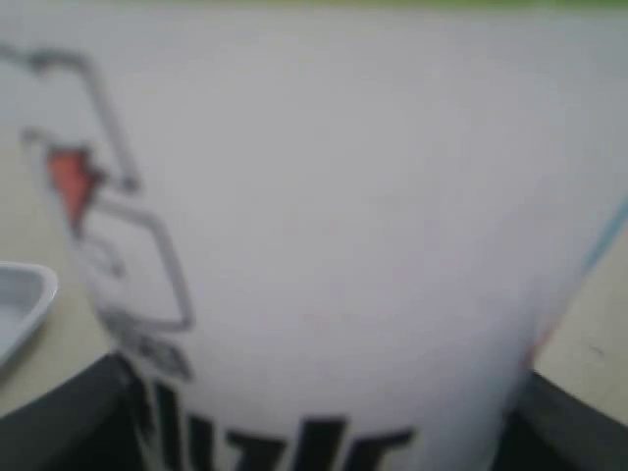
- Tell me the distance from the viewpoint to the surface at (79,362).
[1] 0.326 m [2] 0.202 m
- [2] 0.202 m
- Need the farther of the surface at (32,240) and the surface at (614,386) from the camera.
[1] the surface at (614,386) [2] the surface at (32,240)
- [2] the surface at (32,240)
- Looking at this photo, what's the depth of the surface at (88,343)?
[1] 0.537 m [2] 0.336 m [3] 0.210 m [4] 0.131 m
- [3] 0.210 m
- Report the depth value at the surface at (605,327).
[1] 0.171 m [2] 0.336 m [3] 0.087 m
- [1] 0.171 m
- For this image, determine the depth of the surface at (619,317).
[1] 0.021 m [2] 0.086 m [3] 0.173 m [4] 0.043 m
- [3] 0.173 m
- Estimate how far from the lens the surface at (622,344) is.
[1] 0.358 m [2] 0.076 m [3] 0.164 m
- [3] 0.164 m
